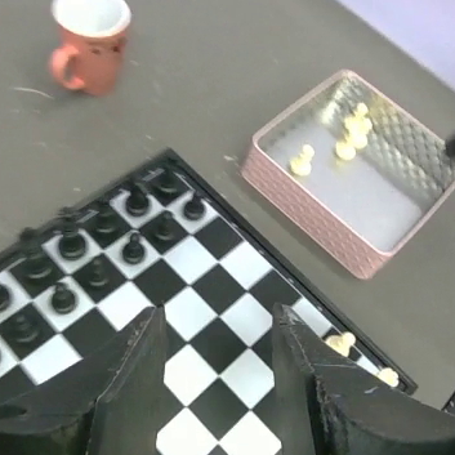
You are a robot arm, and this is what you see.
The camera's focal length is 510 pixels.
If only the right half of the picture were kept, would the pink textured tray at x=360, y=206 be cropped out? no
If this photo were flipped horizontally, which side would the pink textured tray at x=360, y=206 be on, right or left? left
